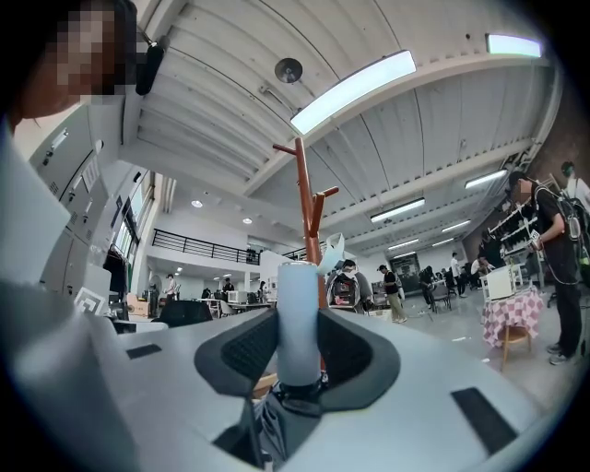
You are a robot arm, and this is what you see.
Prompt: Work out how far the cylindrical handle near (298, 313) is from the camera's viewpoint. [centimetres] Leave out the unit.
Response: 9.4

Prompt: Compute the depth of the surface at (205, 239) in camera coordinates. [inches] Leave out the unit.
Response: 247.6

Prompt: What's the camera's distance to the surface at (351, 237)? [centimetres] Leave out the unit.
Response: 456.5

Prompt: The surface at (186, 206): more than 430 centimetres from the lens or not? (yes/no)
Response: yes

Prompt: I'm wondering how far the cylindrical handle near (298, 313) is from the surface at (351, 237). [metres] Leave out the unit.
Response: 4.850

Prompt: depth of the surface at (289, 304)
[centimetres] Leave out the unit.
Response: 9.5

